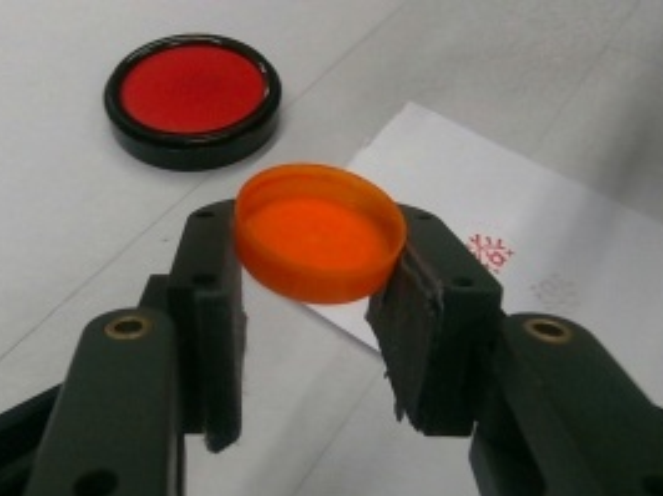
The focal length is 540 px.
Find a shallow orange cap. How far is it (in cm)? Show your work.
Location: (320, 230)
Edge pixels: (235, 234), (405, 234)
Span in the image = 405 − 235 = 170 px
Actual span ≈ 2.5 cm
Depth = focal length × actual span / span in the image = 540 × 2.5 / 170 = 7.9 cm
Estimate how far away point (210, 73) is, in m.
0.216
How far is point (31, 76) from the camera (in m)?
0.232
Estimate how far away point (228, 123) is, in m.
0.200
